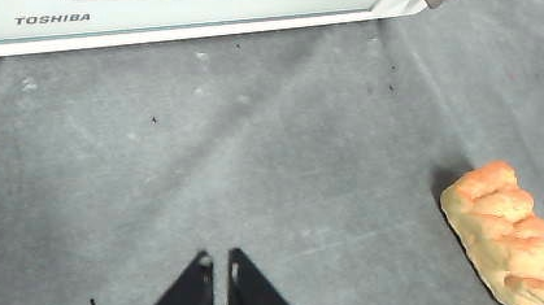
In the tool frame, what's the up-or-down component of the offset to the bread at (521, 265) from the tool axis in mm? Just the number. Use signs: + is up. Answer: -155
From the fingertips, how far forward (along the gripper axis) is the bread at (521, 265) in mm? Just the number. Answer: 225
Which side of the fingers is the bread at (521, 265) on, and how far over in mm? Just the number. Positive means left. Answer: -201
